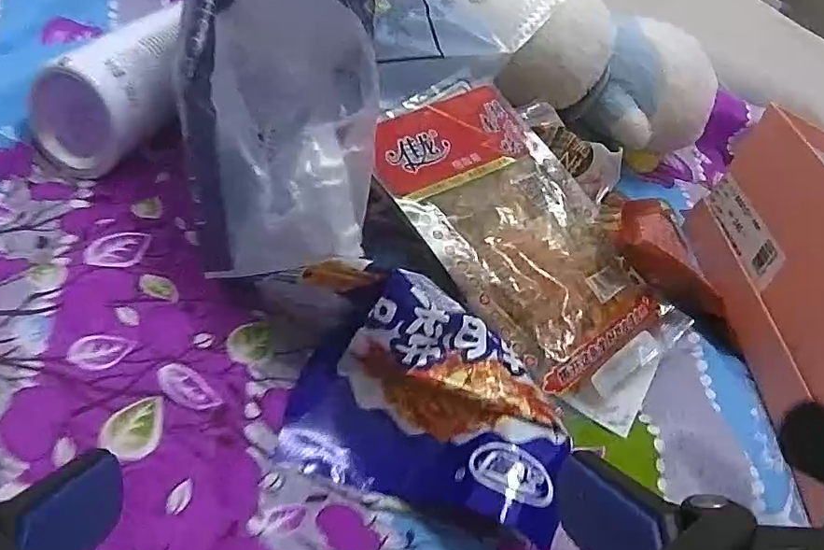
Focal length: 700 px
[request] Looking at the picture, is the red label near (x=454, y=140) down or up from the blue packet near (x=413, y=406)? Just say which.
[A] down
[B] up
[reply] B
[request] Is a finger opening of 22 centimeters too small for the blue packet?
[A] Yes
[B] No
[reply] B
